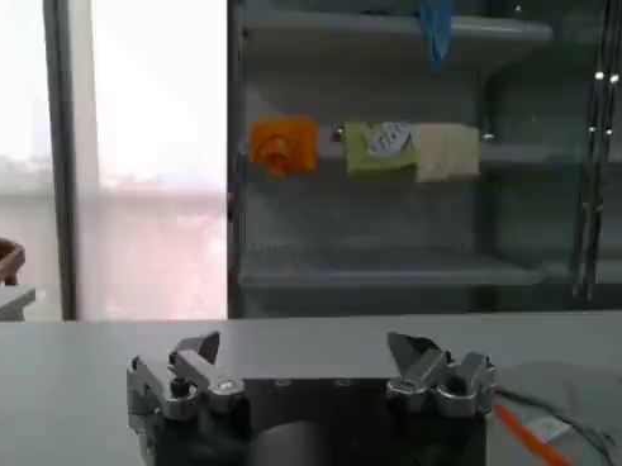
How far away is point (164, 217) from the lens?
1.65 metres

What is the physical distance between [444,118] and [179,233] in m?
1.11

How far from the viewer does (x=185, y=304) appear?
5.555 ft

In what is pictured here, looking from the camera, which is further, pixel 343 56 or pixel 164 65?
pixel 164 65

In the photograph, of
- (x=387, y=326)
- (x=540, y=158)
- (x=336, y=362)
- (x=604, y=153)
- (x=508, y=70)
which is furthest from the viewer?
(x=508, y=70)

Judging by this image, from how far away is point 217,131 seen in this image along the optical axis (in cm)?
161.5

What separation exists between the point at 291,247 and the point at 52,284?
102.7 centimetres

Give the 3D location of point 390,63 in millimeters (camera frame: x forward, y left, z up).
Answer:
(1470, -271, 583)

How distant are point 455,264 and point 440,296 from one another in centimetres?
28.2

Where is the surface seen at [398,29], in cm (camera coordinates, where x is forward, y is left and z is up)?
(117.7, -23.8, 56.1)

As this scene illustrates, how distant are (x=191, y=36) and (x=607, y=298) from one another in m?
1.93

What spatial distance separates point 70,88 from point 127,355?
149.0 centimetres

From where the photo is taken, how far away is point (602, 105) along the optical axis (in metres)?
1.13

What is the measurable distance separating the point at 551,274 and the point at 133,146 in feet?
4.98

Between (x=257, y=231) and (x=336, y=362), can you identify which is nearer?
(x=336, y=362)

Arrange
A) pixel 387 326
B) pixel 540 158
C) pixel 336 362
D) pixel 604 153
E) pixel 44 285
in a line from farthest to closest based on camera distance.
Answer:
pixel 44 285
pixel 540 158
pixel 604 153
pixel 387 326
pixel 336 362

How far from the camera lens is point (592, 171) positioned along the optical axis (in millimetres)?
1153

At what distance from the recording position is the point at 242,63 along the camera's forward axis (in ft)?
4.71

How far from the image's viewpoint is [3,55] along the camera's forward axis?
5.000ft

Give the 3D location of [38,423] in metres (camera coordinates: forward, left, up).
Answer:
(0.339, 0.235, -0.165)

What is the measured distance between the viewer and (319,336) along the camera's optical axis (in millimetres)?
562

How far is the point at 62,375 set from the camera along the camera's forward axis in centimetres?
42.5

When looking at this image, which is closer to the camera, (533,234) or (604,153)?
(604,153)
